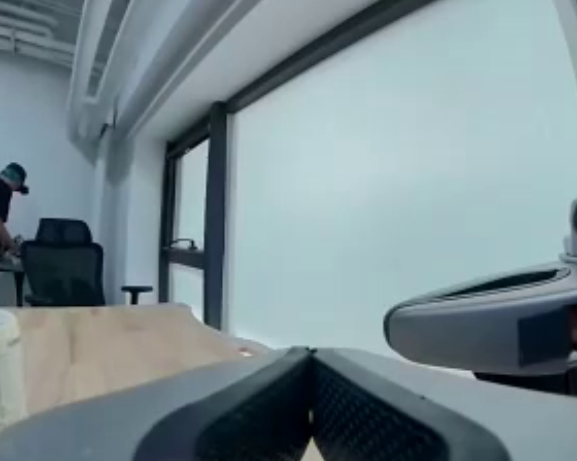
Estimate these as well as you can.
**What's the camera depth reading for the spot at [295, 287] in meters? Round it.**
1.2

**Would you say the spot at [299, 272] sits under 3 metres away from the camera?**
yes

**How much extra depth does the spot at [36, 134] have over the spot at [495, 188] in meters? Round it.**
1.9

